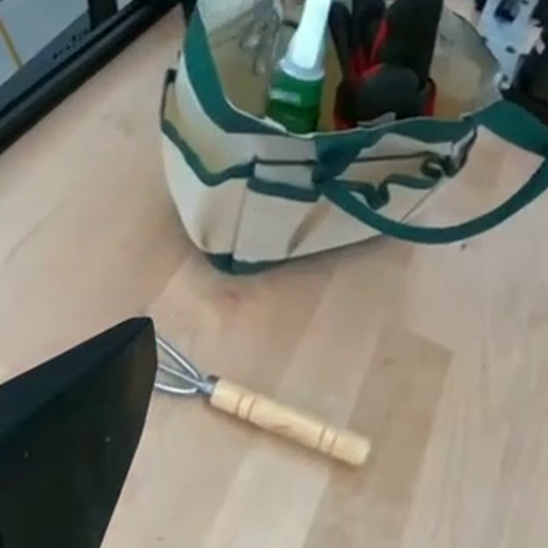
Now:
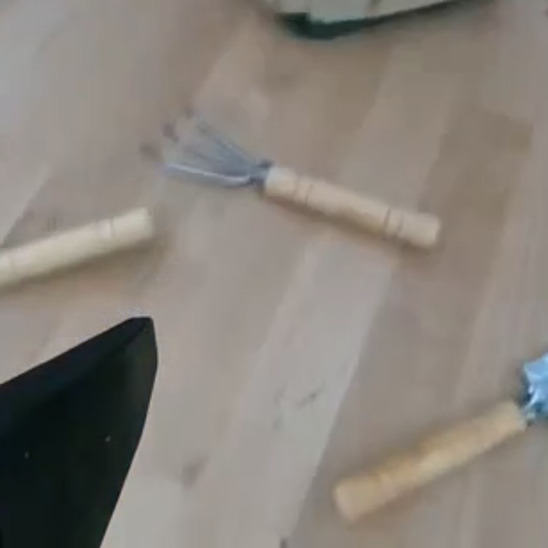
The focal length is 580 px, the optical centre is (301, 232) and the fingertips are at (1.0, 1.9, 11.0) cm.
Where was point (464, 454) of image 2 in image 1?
out of view
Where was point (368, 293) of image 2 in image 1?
[303, 505]
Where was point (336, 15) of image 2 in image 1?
[258, 257]
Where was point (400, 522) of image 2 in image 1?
out of view
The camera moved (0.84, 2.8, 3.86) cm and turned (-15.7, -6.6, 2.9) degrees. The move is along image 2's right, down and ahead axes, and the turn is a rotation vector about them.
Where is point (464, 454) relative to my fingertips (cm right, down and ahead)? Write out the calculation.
Same point in image 1: out of view, so can't triangulate
Depth ~ 25.7 cm
Right of the camera = (x - centre x) * depth / focal length = (464 - 301) * 25.7 / 580 = 7.2 cm
Down from the camera = (y - centre y) * depth / focal length = (454 - 232) * 25.7 / 580 = 9.8 cm
From the fingertips = (right, down, depth) - fingertips = (7.2, 9.8, 25.7) - (1.0, 1.9, 11.0) = (6.2, 7.9, 14.7) cm
Is that point where the fingertips would close? no
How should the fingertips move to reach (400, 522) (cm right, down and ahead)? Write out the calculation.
Same point in image 1: out of view, so can't triangulate
Depth ~ 25.0 cm
Right of the camera = (x - centre x) * depth / focal length = (400 - 301) * 25.0 / 580 = 4.3 cm
Down from the camera = (y - centre y) * depth / focal length = (522 - 232) * 25.0 / 580 = 12.5 cm
From the fingertips = (right, down, depth) - fingertips = (4.3, 12.5, 25.0) - (1.0, 1.9, 11.0) = (3.3, 10.6, 14.0) cm
Is that point where the fingertips would close? no
